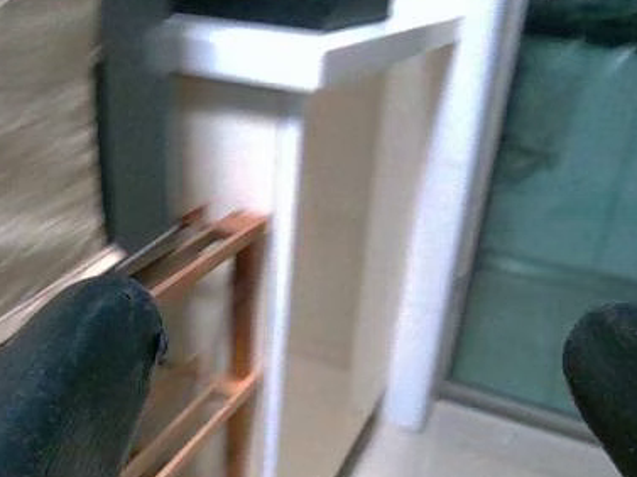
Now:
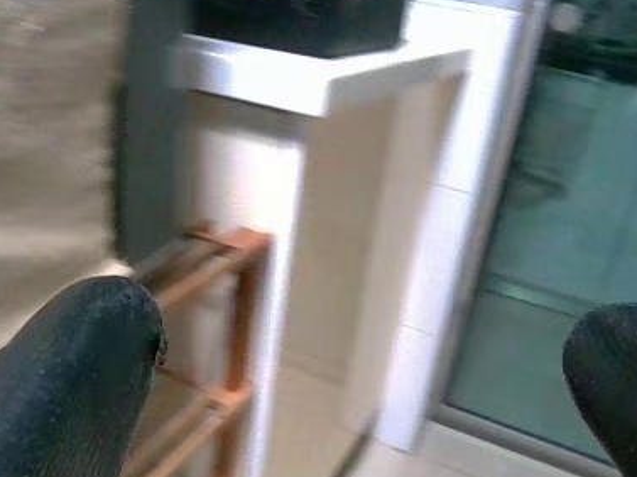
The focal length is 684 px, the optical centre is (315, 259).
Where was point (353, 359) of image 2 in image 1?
[355, 341]
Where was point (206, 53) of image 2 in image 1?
[187, 32]
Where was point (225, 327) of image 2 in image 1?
[226, 314]
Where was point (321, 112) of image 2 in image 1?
[315, 86]
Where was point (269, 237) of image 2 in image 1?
[267, 220]
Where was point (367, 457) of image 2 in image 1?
[377, 438]
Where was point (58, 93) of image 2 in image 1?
[35, 73]
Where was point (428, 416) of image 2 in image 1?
[434, 394]
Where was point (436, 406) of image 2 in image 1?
[442, 384]
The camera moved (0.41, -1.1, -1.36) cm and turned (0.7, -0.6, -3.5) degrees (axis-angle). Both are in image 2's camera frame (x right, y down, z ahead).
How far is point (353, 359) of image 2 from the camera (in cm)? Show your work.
Same point in image 1: (355, 341)
Lens distortion: small
With the camera's turn undone = (355, 341) rotated by (-0.7, 0.6, 3.5) degrees = (357, 352)
Parallax in y = 352 - 359 = -7 px, too small to triangulate
Depth by eye ≈ 100.7 cm
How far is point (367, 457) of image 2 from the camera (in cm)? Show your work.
Same point in image 1: (377, 438)
Lens distortion: small
With the camera's turn undone = (377, 438) rotated by (-0.7, 0.6, 3.5) degrees = (373, 451)
Parallax in x = 373 - 367 = 6 px, too small to triangulate
Depth by eye ≈ 122.3 cm
